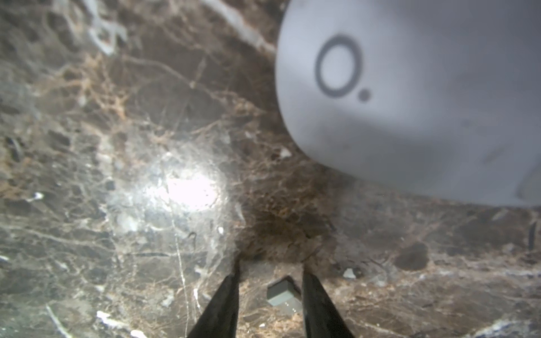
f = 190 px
### fingertips—the receiver @ (x=283, y=296) distance? Answer in mm.
About 11 mm

